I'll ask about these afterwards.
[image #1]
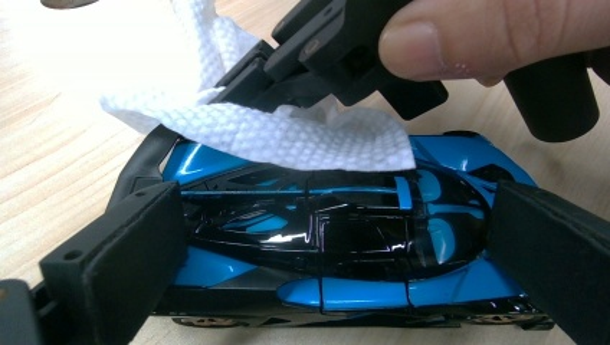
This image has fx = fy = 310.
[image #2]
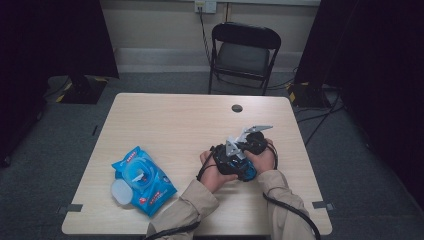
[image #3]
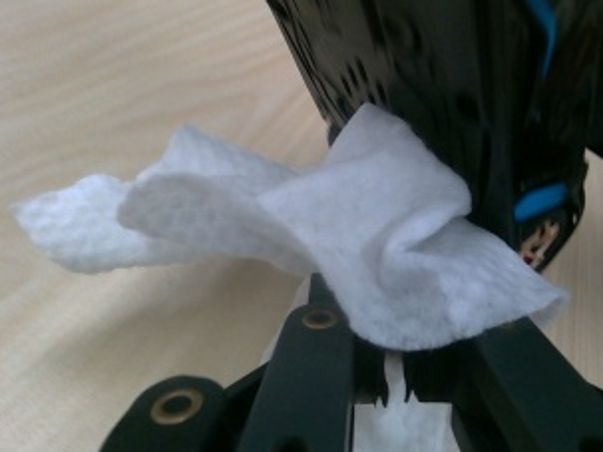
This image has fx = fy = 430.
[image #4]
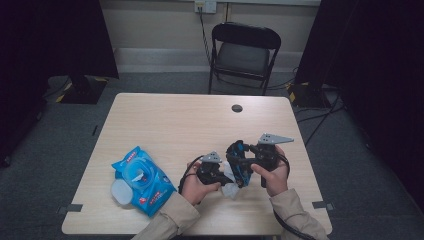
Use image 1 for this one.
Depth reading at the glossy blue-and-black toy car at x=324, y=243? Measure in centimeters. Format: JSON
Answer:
{"value_cm": 9.1}
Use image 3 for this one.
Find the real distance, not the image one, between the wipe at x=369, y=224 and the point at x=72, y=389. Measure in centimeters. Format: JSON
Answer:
{"value_cm": 8.5}
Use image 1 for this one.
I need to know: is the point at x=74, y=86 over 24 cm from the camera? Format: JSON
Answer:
{"value": false}
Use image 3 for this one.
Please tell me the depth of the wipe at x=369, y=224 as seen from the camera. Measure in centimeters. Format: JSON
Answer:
{"value_cm": 7.9}
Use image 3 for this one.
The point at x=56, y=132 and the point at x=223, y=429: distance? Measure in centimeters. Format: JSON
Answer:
{"value_cm": 13.8}
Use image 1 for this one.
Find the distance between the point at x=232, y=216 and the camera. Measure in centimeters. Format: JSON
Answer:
{"value_cm": 8.9}
